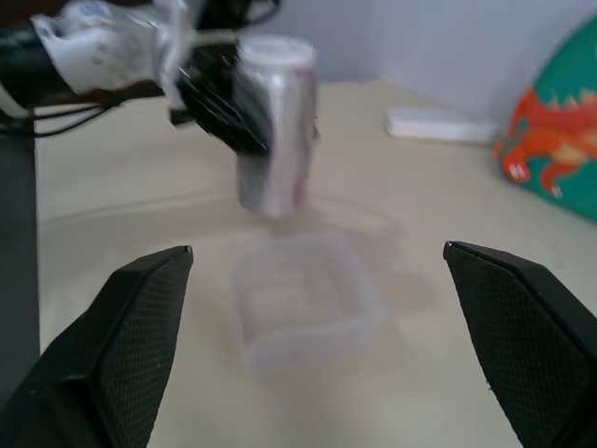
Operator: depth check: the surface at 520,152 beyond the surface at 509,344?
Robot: yes
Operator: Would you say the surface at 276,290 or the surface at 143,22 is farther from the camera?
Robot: the surface at 276,290
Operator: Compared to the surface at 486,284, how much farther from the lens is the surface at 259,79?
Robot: 149 mm
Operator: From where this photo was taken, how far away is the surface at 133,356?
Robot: 65 mm
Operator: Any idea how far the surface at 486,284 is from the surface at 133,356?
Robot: 74 mm
